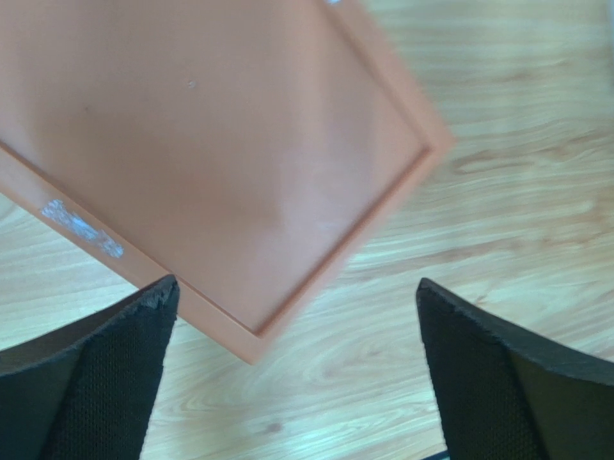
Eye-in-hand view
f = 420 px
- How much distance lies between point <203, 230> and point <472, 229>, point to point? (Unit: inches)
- 13.2 inches
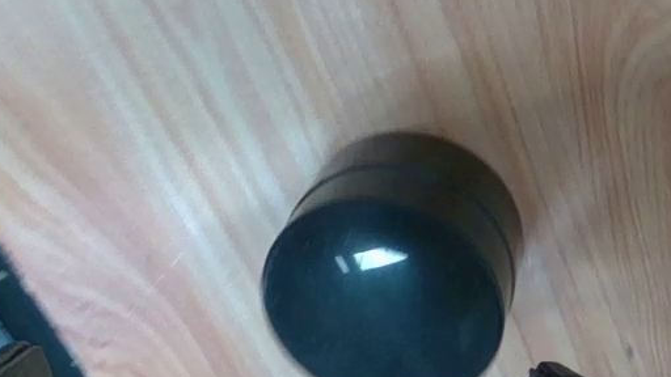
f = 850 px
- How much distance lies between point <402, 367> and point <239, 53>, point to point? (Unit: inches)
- 2.8 inches
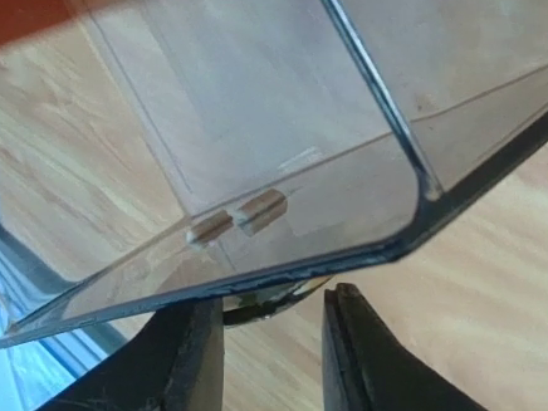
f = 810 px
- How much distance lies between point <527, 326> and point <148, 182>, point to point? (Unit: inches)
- 8.7 inches
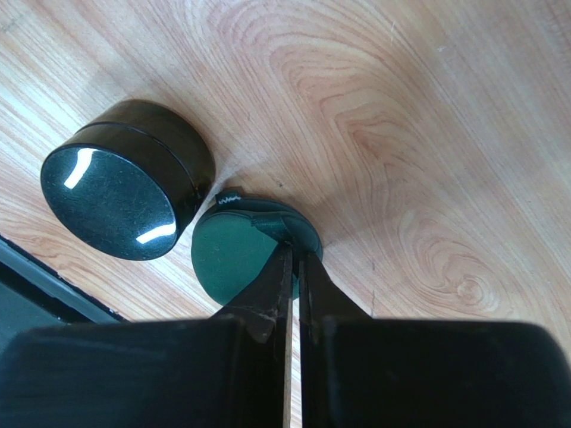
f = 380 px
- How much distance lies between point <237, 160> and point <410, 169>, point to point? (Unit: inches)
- 2.4 inches
